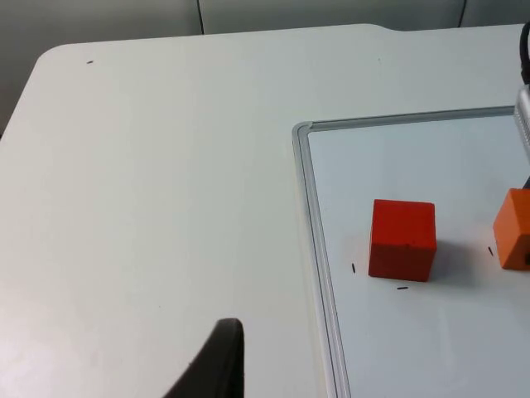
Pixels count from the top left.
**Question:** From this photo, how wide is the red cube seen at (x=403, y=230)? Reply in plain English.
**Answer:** The estimated width of the red cube seen at (x=403, y=230) is 5.0 centimeters.

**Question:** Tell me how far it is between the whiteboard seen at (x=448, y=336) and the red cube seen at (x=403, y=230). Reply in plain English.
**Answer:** The vector from the whiteboard seen at (x=448, y=336) to the red cube seen at (x=403, y=230) has a length of 9.1 centimeters.

